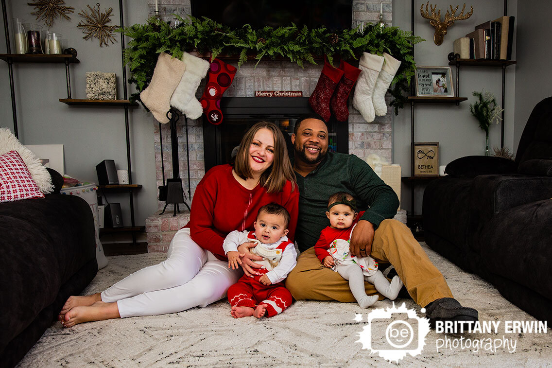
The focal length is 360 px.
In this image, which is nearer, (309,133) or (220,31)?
(309,133)

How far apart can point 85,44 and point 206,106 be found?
1173mm

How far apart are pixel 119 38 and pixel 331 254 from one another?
2.59 meters

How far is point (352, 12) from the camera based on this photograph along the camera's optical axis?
2.99m

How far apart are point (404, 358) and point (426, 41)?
2.96 m

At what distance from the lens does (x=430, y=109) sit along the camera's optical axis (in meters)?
3.29

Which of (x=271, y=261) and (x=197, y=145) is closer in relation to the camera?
(x=271, y=261)

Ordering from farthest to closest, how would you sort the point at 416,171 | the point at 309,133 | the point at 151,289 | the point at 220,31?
the point at 416,171 → the point at 220,31 → the point at 309,133 → the point at 151,289

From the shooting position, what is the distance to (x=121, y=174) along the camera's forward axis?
2998mm

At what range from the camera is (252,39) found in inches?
104

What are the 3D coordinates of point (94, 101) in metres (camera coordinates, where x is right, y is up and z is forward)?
(-1.43, 0.64, 2.79)

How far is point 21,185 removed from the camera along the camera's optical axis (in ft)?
5.41

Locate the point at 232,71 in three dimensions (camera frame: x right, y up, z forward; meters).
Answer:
(-0.34, 0.88, 2.78)

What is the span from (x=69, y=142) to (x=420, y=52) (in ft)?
10.4

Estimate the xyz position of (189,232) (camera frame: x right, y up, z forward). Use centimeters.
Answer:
(-41, -23, 169)

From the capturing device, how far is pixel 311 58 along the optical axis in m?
2.74

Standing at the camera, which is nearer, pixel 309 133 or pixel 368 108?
pixel 309 133

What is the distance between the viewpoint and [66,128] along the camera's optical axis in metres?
3.00

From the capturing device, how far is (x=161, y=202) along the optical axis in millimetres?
2988

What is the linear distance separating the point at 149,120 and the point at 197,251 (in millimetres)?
1850

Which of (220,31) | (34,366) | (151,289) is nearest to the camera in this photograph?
(34,366)

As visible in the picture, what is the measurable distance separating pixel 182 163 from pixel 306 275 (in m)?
1.79

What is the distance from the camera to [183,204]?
2.95m
